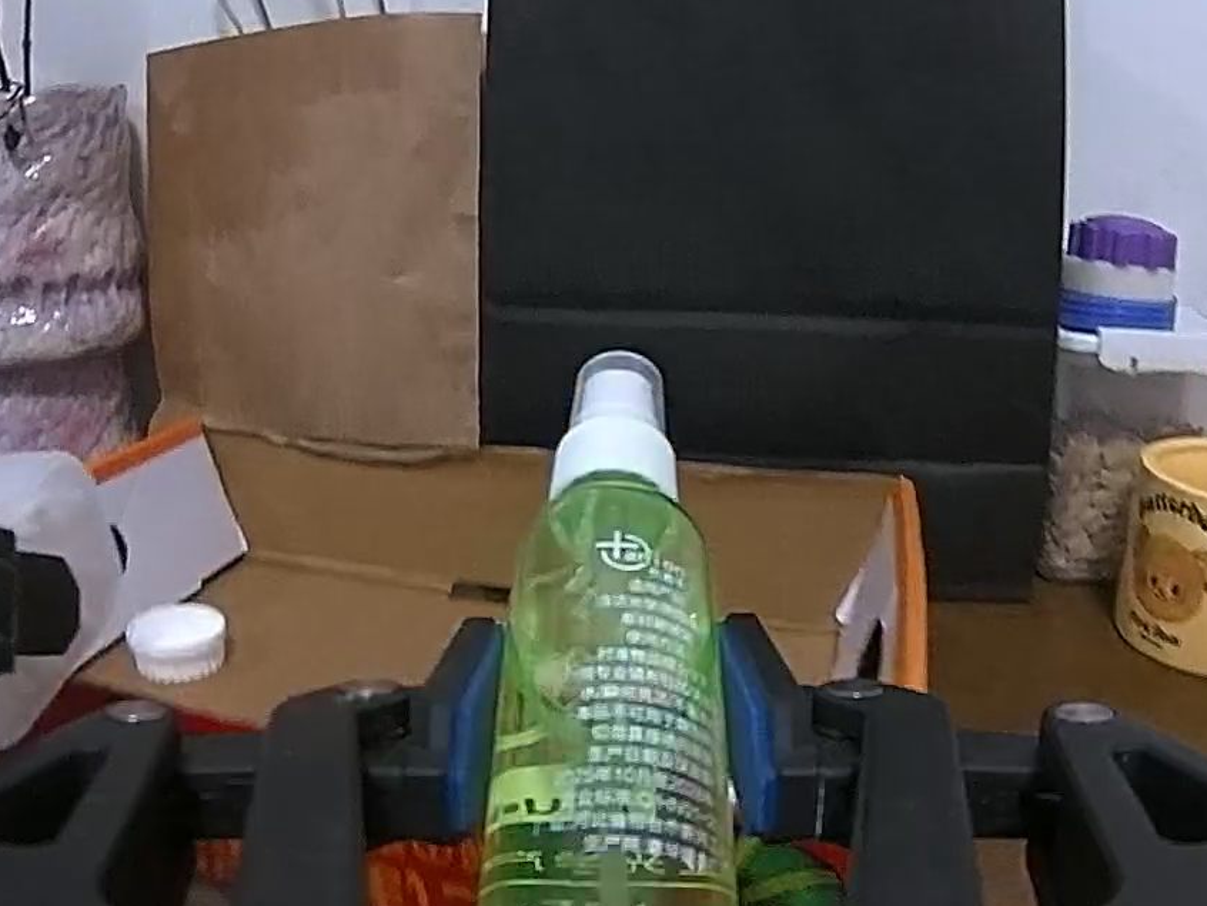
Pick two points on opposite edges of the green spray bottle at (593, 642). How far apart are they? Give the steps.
Real size ≈ 2.8 cm
Opposite edges: (502, 642), (719, 642)
Size in pixels = 719 - 502 = 217 px
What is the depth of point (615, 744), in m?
0.114
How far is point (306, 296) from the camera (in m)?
0.526
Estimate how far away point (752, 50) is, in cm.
43.3
